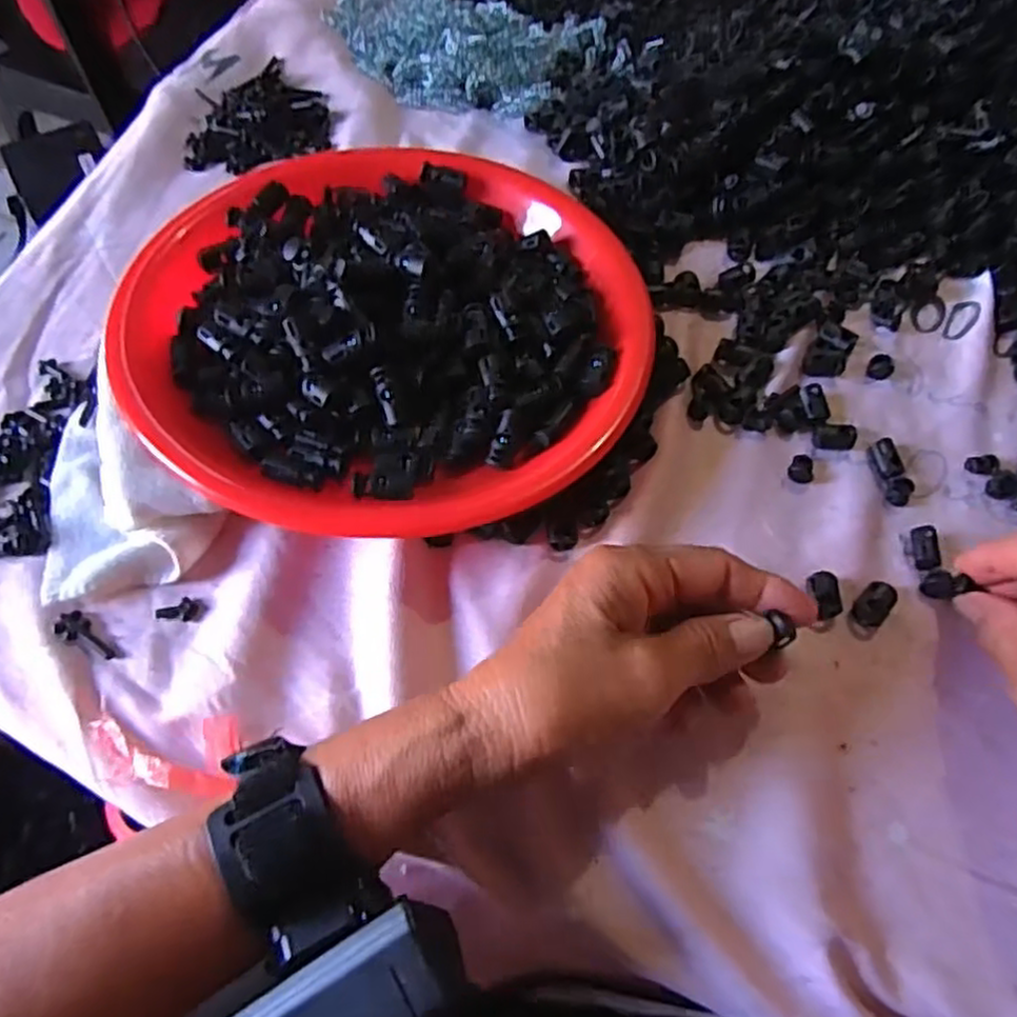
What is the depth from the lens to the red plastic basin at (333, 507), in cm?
37.1
